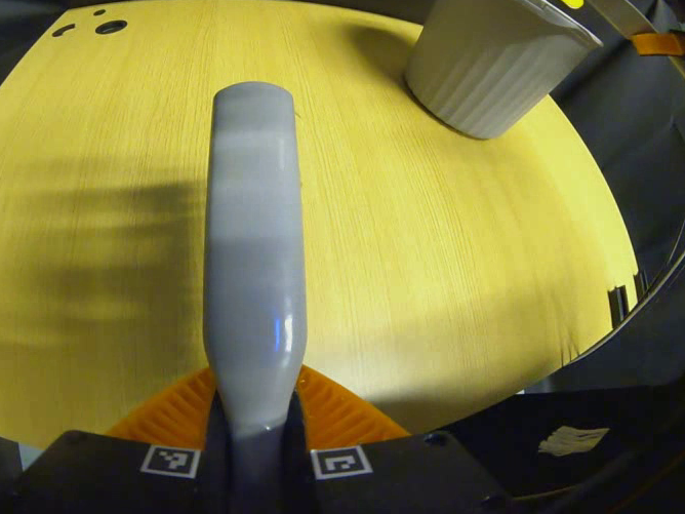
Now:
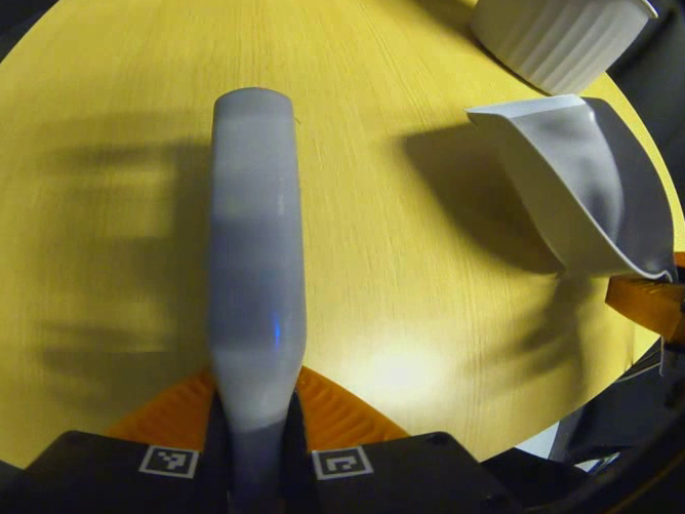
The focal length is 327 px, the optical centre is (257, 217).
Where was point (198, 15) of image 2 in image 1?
[163, 61]
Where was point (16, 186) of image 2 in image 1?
[18, 206]
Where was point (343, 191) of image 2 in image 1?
hidden
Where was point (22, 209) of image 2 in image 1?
[23, 225]
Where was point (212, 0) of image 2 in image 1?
[176, 45]
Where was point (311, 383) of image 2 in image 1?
on the gripper
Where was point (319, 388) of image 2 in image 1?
on the gripper
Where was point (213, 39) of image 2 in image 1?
[174, 87]
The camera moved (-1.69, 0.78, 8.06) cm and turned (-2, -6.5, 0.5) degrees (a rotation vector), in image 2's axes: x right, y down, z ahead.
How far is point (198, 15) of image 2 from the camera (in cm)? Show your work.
Same point in image 1: (163, 61)
Lens distortion: too large to triangulate
Estimated depth: about 28.8 cm
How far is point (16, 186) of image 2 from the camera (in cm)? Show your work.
Same point in image 1: (18, 206)
Lens distortion: too large to triangulate
Estimated depth: about 20.6 cm
